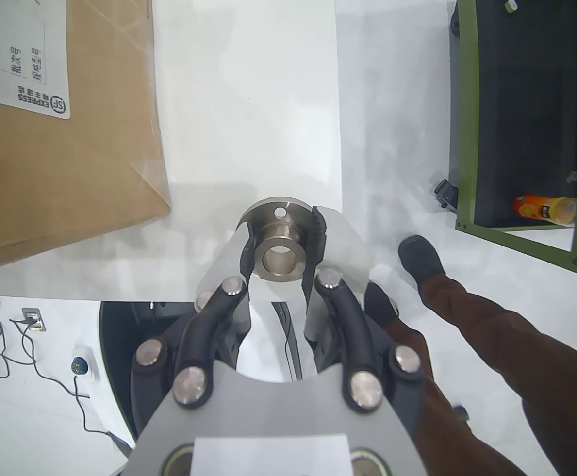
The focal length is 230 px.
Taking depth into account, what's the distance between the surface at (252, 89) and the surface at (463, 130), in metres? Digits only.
0.657
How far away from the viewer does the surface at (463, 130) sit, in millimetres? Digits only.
571
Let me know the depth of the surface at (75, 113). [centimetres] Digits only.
9.3
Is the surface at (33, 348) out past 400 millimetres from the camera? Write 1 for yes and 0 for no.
1
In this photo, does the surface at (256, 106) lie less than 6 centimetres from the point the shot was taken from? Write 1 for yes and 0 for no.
0
